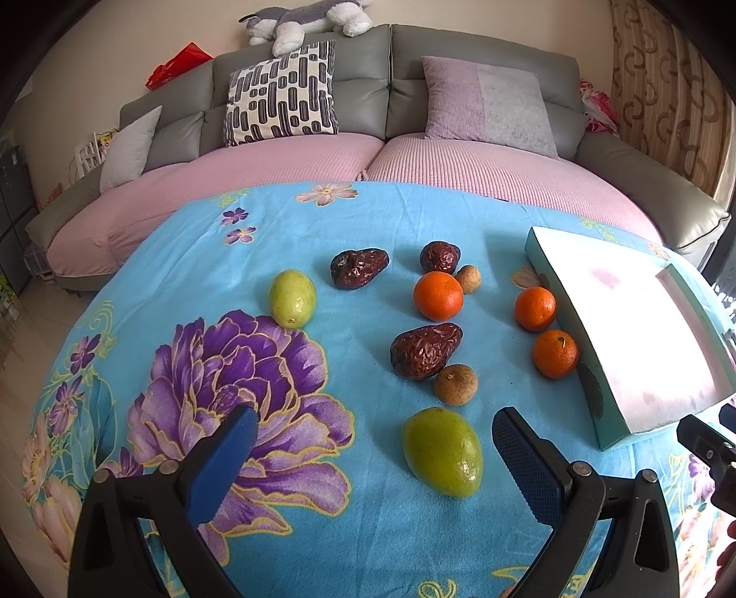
Operator: Pixel 612,309 or pixel 250,377, which one's closer?
Robot: pixel 250,377
Operator: Depth to pixel 555,286, please. (Unit: millimetres)
Robot: 203
Operator: distance pixel 374,518 and pixel 537,485
(Unit: millimetres)
Robot: 88
Operator: is pixel 347,175 nearer to camera compared to pixel 374,518
(Y/N)
Robot: N
Operator: distance camera pixel 344,327
(Unit: millimetres)
Robot: 206
Operator: Need depth of pixel 537,485 from the camera. (Unit: millimetres)
Robot: 67
